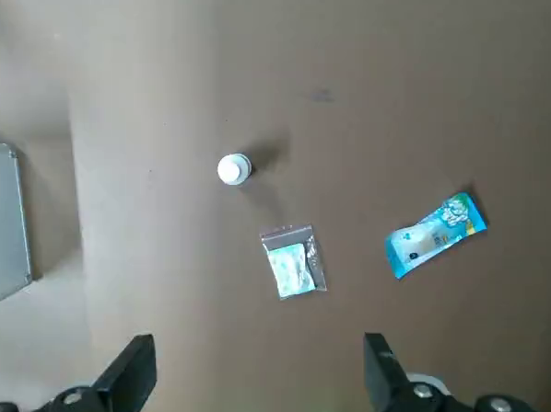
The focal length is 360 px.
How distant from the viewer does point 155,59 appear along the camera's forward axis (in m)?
0.573

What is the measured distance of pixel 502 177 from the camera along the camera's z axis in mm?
588

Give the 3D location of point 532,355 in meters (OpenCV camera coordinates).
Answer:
(0.475, 0.277, 0.641)

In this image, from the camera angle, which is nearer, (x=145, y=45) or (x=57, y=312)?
(x=145, y=45)

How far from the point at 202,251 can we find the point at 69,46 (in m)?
0.393

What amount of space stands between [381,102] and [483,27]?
0.191 metres

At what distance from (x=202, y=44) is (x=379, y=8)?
0.281 metres

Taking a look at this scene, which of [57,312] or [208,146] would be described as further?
[57,312]

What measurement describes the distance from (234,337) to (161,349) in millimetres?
139

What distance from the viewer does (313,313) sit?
2.096 ft

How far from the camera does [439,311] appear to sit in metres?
0.631

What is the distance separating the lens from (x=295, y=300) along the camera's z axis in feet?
2.084

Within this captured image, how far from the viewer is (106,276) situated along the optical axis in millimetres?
639

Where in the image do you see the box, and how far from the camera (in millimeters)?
[5, 224], 573 millimeters

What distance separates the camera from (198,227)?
61.8 centimetres

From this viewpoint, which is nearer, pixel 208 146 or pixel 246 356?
pixel 208 146

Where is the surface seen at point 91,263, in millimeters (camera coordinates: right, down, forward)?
(-327, 103, 635)

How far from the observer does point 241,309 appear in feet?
2.105
